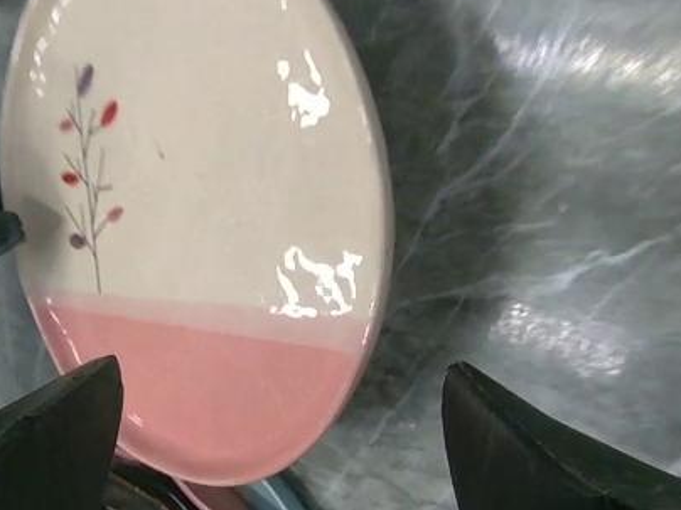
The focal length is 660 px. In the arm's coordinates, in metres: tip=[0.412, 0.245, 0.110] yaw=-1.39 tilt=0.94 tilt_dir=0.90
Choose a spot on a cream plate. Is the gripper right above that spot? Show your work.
Cream plate: at (196, 177)
Where the gripper would land: (482, 300)
Offset right in the picture ≈ -0.085 m
Offset up in the picture ≈ 0.039 m
Picture right, in the arm's axes = (cos(yaw), sin(yaw)) = (cos(-1.39), sin(-1.39)) = (0.180, -0.984)
Picture up, in the arm's axes = (-sin(yaw), cos(yaw)) = (0.984, 0.180)
Move = offset right · picture right + offset up · picture up = -0.085 · (0.180, -0.984) + 0.039 · (0.984, 0.180) = (0.023, 0.091) m
Goal = tip + move = (0.412, 0.245) + (0.023, 0.091) = (0.435, 0.336) m
Length of the move = √(0.023² + 0.091²) = 0.094 m
Lined up (within 0.02 m)? 0.094 ≥ 0.02, so no
